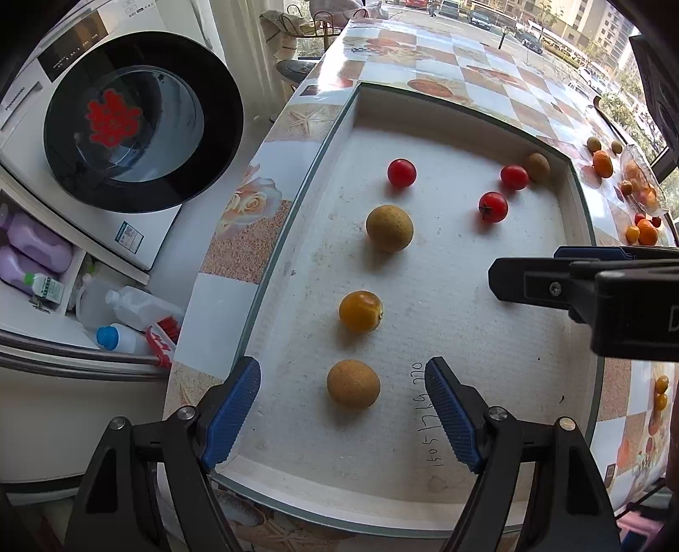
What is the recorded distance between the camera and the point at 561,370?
0.421 feet

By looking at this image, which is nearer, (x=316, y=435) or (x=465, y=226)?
(x=316, y=435)

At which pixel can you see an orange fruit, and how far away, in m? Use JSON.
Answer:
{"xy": [361, 311], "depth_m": 0.125}

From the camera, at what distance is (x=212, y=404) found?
75 millimetres

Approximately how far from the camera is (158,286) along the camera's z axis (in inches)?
29.27

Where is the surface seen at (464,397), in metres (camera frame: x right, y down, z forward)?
(0.043, 0.038, 0.080)

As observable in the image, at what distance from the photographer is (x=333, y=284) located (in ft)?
0.493

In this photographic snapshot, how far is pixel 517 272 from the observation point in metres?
0.089

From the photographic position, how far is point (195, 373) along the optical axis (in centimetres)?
14.0

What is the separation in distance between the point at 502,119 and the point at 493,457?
319mm

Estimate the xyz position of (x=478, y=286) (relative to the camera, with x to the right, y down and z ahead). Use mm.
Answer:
(84, -2, 146)

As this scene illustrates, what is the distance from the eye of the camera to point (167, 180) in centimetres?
50.7

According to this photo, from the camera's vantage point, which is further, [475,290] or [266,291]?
[475,290]

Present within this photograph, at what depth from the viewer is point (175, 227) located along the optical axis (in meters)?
0.798

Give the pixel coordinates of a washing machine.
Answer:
[127, 123]

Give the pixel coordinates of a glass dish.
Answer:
[643, 178]

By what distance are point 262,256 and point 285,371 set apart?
73mm

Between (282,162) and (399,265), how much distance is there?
0.403ft

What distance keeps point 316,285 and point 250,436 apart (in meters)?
0.097

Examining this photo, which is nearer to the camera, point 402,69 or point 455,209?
point 455,209
